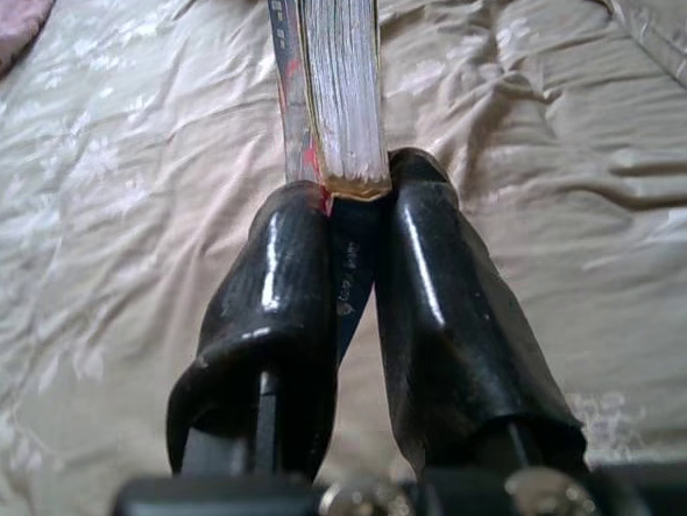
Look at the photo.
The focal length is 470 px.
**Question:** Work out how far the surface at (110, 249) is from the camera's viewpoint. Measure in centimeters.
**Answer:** 50.6 centimeters

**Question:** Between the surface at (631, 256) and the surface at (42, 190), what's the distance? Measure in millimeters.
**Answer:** 667 millimeters

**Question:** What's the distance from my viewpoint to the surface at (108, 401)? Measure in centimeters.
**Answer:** 39.7 centimeters

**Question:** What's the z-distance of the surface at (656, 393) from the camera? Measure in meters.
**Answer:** 0.311 meters

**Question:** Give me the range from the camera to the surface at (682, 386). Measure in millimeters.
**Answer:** 309 millimeters

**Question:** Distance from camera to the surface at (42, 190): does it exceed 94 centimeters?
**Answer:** no

